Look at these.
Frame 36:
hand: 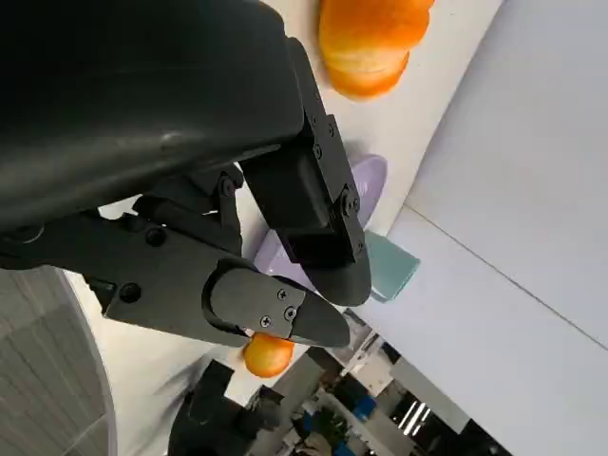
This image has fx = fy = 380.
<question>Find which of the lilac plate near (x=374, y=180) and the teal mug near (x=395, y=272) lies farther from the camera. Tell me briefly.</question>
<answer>The more distant is the teal mug.</answer>
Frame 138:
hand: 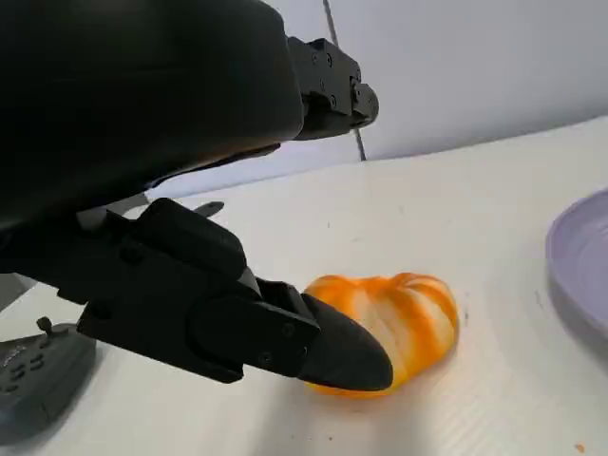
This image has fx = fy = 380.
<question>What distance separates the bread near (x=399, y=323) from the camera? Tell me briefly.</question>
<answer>I'd estimate 210 mm.</answer>
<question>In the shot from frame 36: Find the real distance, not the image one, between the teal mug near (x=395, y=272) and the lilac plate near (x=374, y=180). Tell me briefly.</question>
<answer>About 213 mm, straight-line.</answer>
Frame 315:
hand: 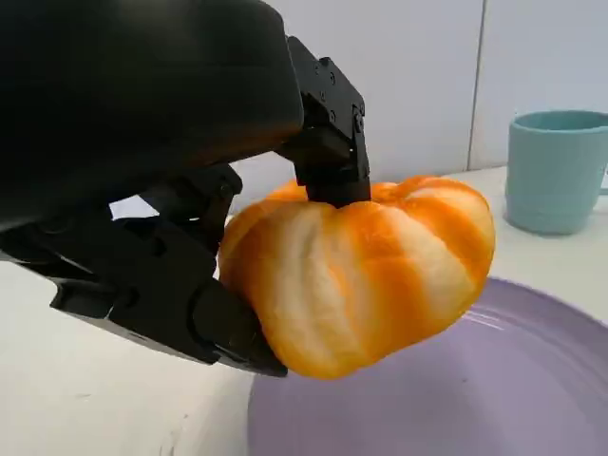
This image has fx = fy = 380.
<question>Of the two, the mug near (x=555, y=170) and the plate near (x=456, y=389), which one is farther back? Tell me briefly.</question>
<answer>I'd go with the mug.</answer>
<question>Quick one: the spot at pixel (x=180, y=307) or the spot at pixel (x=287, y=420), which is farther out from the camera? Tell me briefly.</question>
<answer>Probably the spot at pixel (x=287, y=420).</answer>
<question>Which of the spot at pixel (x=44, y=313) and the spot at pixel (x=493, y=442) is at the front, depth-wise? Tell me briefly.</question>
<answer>The spot at pixel (x=493, y=442), by the look of it.</answer>
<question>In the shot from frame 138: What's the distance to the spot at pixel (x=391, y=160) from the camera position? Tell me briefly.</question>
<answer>Maybe 530 mm.</answer>
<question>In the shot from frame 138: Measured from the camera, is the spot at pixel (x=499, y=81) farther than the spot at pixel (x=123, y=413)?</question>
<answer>yes</answer>
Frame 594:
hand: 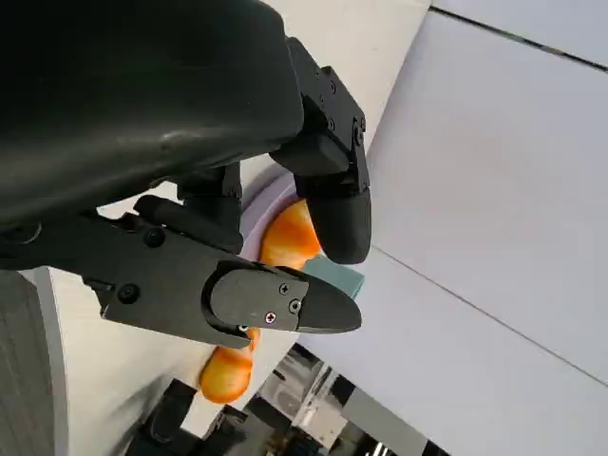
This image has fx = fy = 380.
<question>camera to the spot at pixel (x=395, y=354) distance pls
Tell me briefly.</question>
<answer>818 mm.</answer>
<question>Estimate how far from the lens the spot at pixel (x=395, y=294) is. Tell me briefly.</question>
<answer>Maybe 757 mm.</answer>
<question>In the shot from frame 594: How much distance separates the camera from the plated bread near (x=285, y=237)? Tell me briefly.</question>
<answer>Depth: 385 mm.</answer>
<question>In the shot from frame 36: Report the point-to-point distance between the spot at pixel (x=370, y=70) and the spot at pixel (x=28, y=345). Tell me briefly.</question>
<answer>Looks like 1387 mm.</answer>
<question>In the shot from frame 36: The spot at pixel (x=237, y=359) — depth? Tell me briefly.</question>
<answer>About 470 mm from the camera.</answer>
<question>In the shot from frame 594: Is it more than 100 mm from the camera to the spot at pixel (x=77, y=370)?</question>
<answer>yes</answer>
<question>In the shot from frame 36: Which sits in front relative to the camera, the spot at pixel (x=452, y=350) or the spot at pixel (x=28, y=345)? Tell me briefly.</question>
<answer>The closer one is the spot at pixel (x=452, y=350).</answer>
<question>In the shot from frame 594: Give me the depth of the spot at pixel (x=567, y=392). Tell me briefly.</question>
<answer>I'd estimate 635 mm.</answer>
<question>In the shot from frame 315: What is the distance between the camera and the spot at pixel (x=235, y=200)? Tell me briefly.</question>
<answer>About 501 mm.</answer>
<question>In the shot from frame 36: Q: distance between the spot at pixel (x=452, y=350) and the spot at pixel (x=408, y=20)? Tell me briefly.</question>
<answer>They're about 751 mm apart.</answer>
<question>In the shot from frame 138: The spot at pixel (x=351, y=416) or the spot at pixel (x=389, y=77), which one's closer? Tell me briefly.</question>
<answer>The spot at pixel (x=351, y=416) is closer.</answer>
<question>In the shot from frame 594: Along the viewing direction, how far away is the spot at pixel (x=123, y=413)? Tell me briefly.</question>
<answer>Close to 314 mm.</answer>
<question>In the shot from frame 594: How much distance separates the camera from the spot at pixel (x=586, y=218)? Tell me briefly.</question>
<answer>The camera is 526 mm from the spot at pixel (x=586, y=218).</answer>
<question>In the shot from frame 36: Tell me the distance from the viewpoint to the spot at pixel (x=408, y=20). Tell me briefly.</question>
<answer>It's roughly 196 mm from the lens.</answer>
